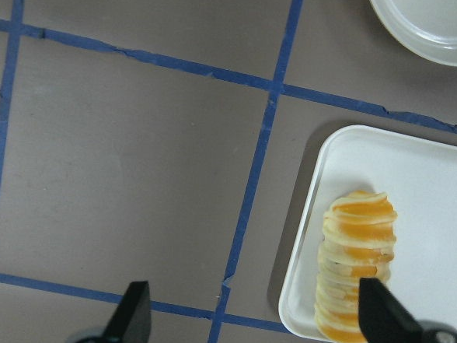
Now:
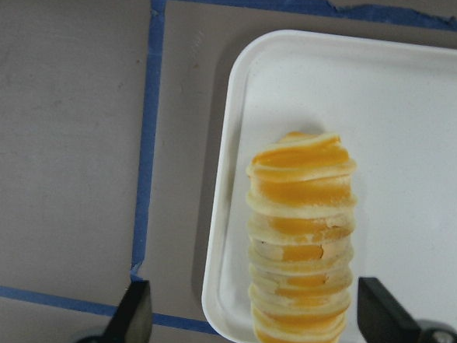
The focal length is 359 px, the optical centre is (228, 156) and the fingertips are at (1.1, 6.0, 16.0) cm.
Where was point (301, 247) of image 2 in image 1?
[364, 267]
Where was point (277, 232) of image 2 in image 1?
[350, 256]
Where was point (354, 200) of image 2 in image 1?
[395, 237]
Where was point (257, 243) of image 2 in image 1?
[331, 264]
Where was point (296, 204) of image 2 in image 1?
[364, 239]
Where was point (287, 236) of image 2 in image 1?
[356, 260]
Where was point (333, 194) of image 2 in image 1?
[386, 233]
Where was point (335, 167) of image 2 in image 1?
[388, 216]
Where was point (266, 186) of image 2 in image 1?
[344, 226]
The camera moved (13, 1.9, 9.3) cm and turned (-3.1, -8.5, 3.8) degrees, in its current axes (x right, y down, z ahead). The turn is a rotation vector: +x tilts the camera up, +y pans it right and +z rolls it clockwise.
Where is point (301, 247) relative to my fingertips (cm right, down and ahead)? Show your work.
Same point in image 1: (364, 267)
Lens distortion: small
With the camera's turn undone = (364, 267) rotated by (3.1, 8.5, -3.8) degrees = (433, 242)
Parallax in x = 433 − 301 = 132 px
Pixels from centre = 433 − 228 = 205 px
Depth = (focal length × move right − pixels from centre × move ahead) / parallax = (359 × 13 − 205 × 9.3) / 132 = (4667 − 1906.5) / 132 = 2760.5 / 132 = 20.9 cm
Right of the camera = (x − centre x) × depth / focal length = (301 − 228) × 20.9 / 359 = 4.2 cm
Down from the camera = (y − centre y) × depth / focal length = (247 − 156) × 20.9 / 359 = 5.3 cm
From the fingertips = (right, down, depth) − fingertips = (4.2, 5.3, 20.9) − (1.1, 6.0, 16.0) = (3.1, -0.7, 4.9) cm
Is that point where the fingertips would close? no
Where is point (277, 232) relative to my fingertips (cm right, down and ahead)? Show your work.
Same point in image 1: (350, 256)
Lens distortion: small
With the camera's turn undone = (350, 256) rotated by (3.1, 8.5, -3.8) degrees = (417, 231)
Parallax in x = 417 − 277 = 140 px
Pixels from centre = 417 − 228 = 189 px
Depth = (focal length × move right − pixels from centre × move ahead) / parallax = (359 × 13 − 189 × 9.3) / 140 = (4667 − 1757.7) / 140 = 2909.3 / 140 = 20.8 cm
Right of the camera = (x − centre x) × depth / focal length = (277 − 228) × 20.8 / 359 = 2.8 cm
Down from the camera = (y − centre y) × depth / focal length = (232 − 156) × 20.8 / 359 = 4.4 cm
From the fingertips = (right, down, depth) − fingertips = (2.8, 4.4, 20.8) − (1.1, 6.0, 16.0) = (1.7, -1.6, 4.8) cm
Is that point where the fingertips would close? no
